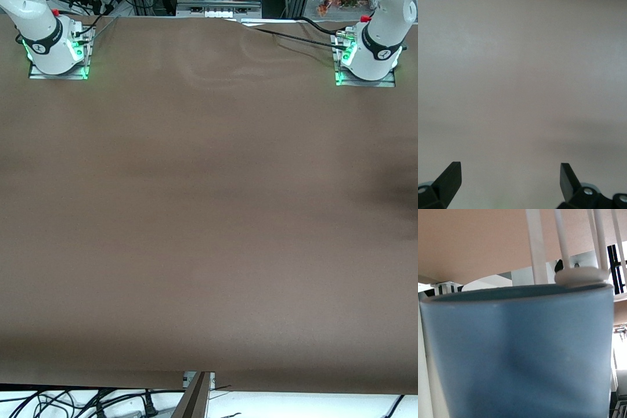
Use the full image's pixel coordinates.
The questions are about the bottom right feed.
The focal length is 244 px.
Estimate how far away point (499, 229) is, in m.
0.363
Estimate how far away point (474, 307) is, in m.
0.071
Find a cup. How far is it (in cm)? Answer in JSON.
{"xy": [522, 379], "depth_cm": 8.0}
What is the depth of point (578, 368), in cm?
8.5
